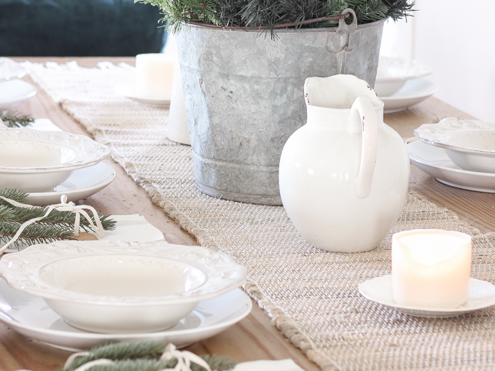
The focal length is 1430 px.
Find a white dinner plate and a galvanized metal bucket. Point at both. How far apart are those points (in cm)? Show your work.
White dinner plate: at (71, 337), depth ≈ 136.5 cm
Galvanized metal bucket: at (259, 97), depth ≈ 188.0 cm
Gap across the image ≈ 29.3 cm
Depth gap = 188.0 - 136.5 = 51.5 cm
Distance = √(gap across the image² + depth gap²) = √(29.3² + 51.5²) = 59.3 cm
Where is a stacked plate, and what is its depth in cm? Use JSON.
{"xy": [118, 293], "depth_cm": 148.4}
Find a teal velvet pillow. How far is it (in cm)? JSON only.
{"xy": [49, 21], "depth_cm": 402.2}
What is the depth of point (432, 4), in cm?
531.9
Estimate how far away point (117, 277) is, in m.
1.495
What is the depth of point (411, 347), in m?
1.439
